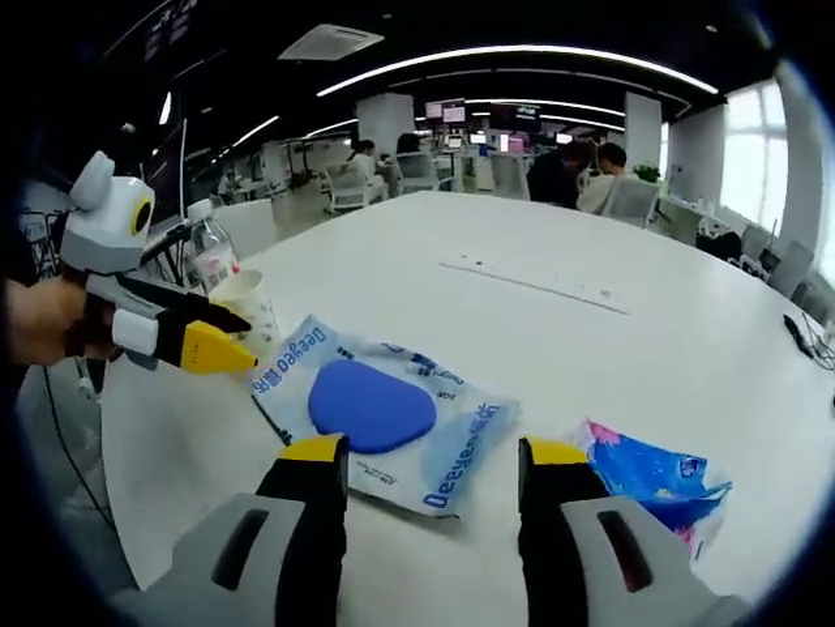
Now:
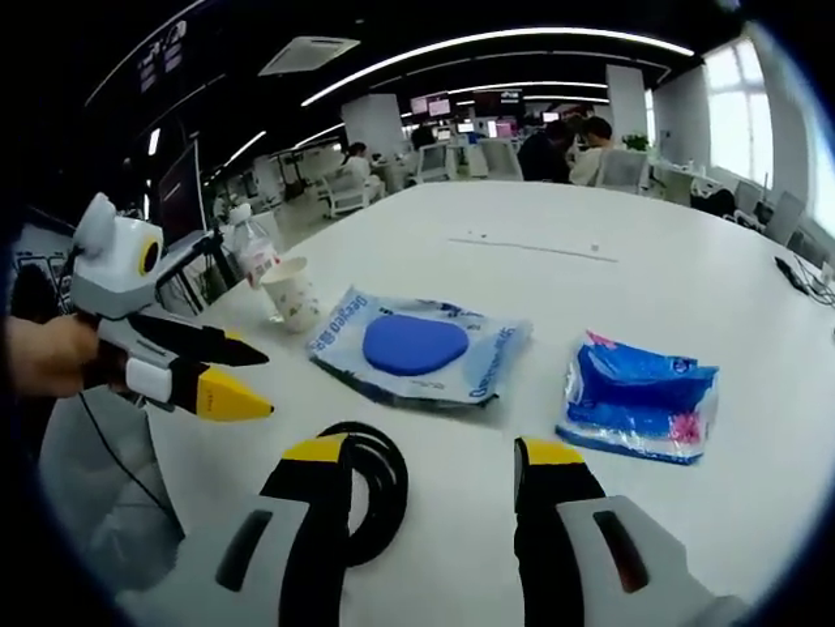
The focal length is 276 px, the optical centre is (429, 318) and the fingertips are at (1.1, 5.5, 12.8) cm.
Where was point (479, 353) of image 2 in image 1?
[447, 437]
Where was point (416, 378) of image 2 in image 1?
[363, 458]
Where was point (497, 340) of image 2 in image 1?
[473, 421]
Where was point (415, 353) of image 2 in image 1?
[368, 421]
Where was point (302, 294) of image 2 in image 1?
[252, 318]
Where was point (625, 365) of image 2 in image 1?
[627, 468]
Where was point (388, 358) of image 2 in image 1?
[335, 422]
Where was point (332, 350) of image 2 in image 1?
[275, 395]
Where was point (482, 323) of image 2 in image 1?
[458, 392]
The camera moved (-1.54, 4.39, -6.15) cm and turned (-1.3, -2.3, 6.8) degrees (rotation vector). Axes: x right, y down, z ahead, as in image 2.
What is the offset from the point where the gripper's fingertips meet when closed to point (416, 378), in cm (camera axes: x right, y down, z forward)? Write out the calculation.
Match in image 1: (363, 458)
Lens distortion: too large to triangulate
Depth by eye: about 23.1 cm
Right of the camera = (x - centre x) * depth / focal length = (416 - 429) * 23.1 / 276 = -1.1 cm
Down from the camera = (y - centre y) * depth / focal length = (378 - 318) * 23.1 / 276 = 5.0 cm
Offset = (right, down, depth) - fingertips = (-1.1, 5.0, 23.1) - (1.1, 5.5, 12.8) = (-2.2, -0.5, 10.3) cm
Is that point where the fingertips would close? no
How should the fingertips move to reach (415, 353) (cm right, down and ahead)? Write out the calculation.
Match in image 1: (368, 421)
Lens distortion: too large to triangulate
Depth by eye: about 24.9 cm
Right of the camera = (x - centre x) * depth / focal length = (415 - 429) * 24.9 / 276 = -1.3 cm
Down from the camera = (y - centre y) * depth / focal length = (353 - 318) * 24.9 / 276 = 3.2 cm
Offset = (right, down, depth) - fingertips = (-1.3, 3.2, 24.9) - (1.1, 5.5, 12.8) = (-2.4, -2.3, 12.1) cm
Is that point where the fingertips would close? no
